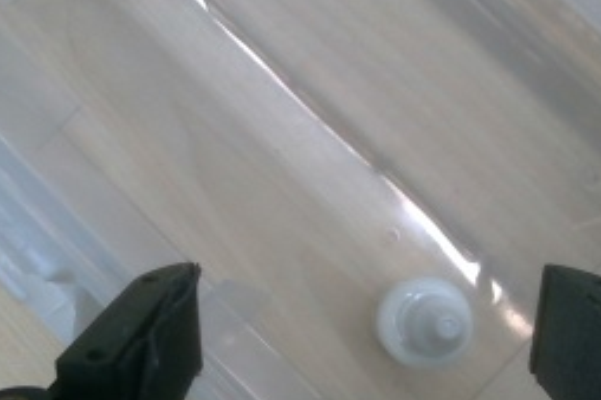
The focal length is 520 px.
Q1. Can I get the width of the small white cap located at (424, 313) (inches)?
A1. 1.6in

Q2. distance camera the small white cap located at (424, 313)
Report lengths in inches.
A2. 8.6in

